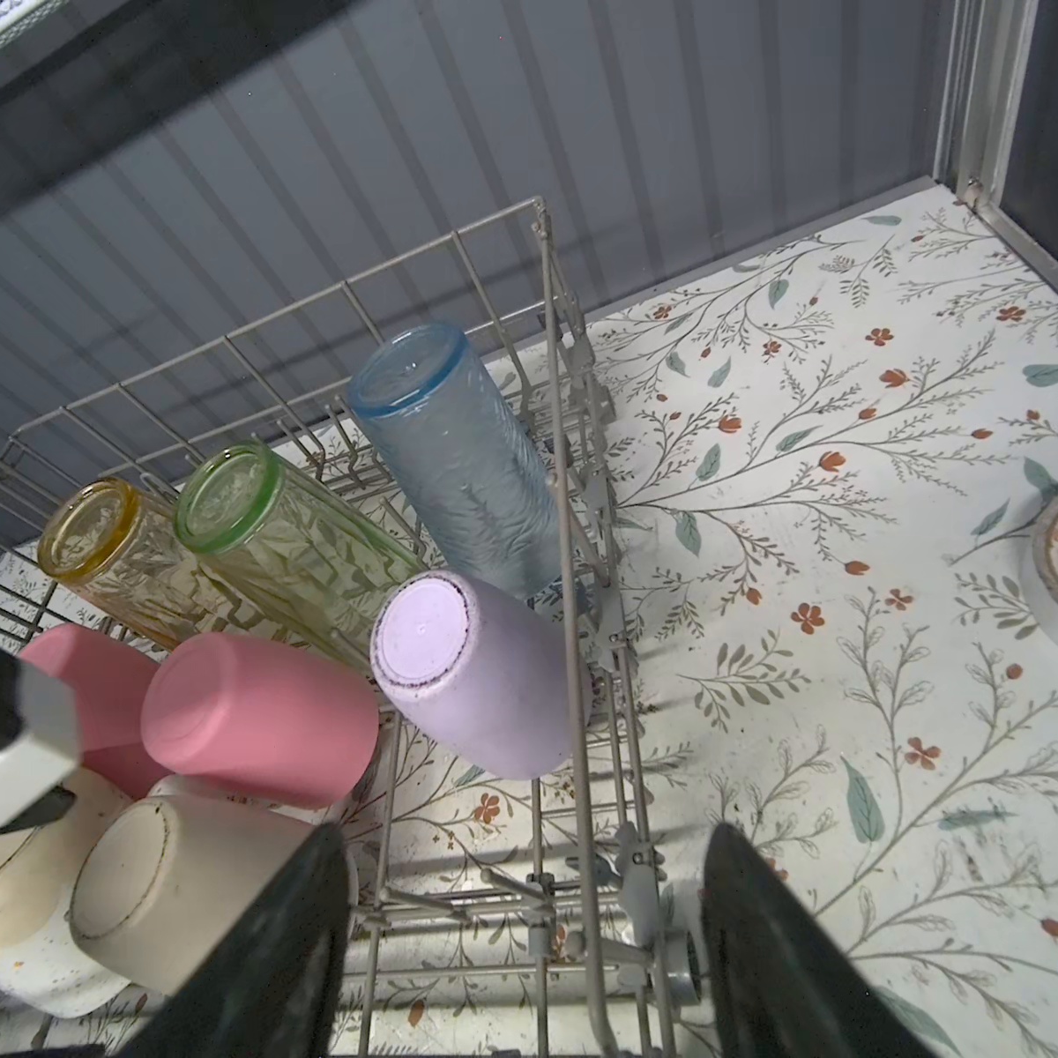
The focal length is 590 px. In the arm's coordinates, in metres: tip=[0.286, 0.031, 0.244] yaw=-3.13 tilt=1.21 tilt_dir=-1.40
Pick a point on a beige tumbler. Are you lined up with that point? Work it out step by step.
Beige tumbler: pixel (189, 853)
Where the gripper would land if lowered vertically: (719, 981)
Gap right in the picture ≈ -0.181 m
Gap up in the picture ≈ 0.035 m
Picture right, in the arm's axes = (cos(yaw), sin(yaw)) = (cos(-3.13), sin(-3.13)) = (-1.000, -0.012)
Picture up, in the arm's axes = (-sin(yaw), cos(yaw)) = (0.012, -1.000)
Move = gap right × picture right + gap up × picture up = -0.181 × (-1.000, -0.012) + 0.035 × (0.012, -1.000) = (0.181, -0.033) m
New position = tip + move = (0.286, 0.031) + (0.181, -0.033) = (0.467, -0.002) m
Length of the move = √(0.181² + (-0.033)²) = 0.184 m
Lined up (within 0.02 m)? 0.184 ≥ 0.02, so no
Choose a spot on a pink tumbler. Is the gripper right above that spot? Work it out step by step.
Pink tumbler: pixel (259, 714)
Where the gripper would land if lowered vertically: (719, 981)
Gap right in the picture ≈ -0.177 m
Gap up in the picture ≈ 0.094 m
Picture right, in the arm's axes = (cos(yaw), sin(yaw)) = (cos(-3.13), sin(-3.13)) = (-1.000, -0.012)
Picture up, in the arm's axes = (-sin(yaw), cos(yaw)) = (0.012, -1.000)
Move = gap right × picture right + gap up × picture up = -0.177 × (-1.000, -0.012) + 0.094 × (0.012, -1.000) = (0.178, -0.092) m
New position = tip + move = (0.286, 0.031) + (0.178, -0.092) = (0.464, -0.061) m
Length of the move = √(0.178² + (-0.092)²) = 0.200 m
Lined up (within 0.02 m)? 0.200 ≥ 0.02, so no
